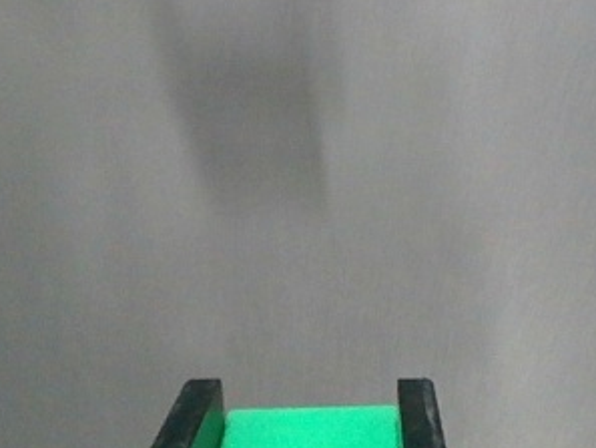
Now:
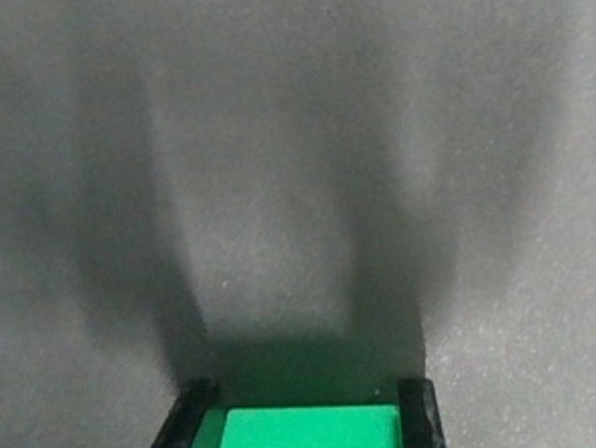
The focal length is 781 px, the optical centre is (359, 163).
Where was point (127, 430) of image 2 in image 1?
out of view
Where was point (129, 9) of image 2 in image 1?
[89, 401]
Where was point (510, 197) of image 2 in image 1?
out of view
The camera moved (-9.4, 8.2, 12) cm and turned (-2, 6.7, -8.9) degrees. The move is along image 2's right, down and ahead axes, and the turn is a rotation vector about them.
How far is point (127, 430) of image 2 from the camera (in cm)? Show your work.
In image 1: out of view, so can't triangulate
Depth ≈ 16.1 cm
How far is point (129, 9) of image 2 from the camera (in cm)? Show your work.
In image 1: (89, 401)
Lens distortion: small
With the camera's turn undone = (89, 401) rotated by (2, -6.7, 8.9) degrees = (-48, 329)
Shift in y = 329 − 9 = 320 px
Pixels from centre = 329 − 163 = 166 px
Depth = (focal length × move down − pixels from centre × move ahead) ÷ shift = (781 × 8.2 − 166 × 12) ÷ 320 = (6404.2 − 1992) ÷ 320 = 4412.2 ÷ 320 = 13.8 cm
